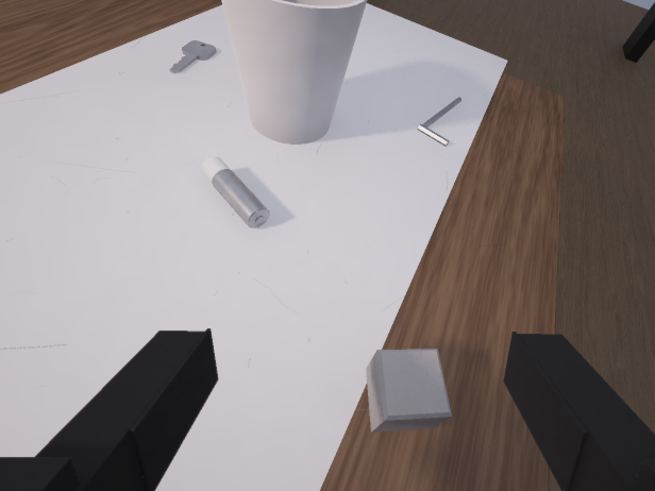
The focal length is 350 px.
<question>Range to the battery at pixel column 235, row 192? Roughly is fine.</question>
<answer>0.21 m</answer>
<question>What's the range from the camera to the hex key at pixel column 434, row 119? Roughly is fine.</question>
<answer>0.29 m</answer>
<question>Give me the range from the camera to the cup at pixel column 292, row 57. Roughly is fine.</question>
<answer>0.20 m</answer>
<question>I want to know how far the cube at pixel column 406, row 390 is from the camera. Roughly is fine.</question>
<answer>0.13 m</answer>
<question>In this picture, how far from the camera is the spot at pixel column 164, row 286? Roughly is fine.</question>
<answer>0.18 m</answer>
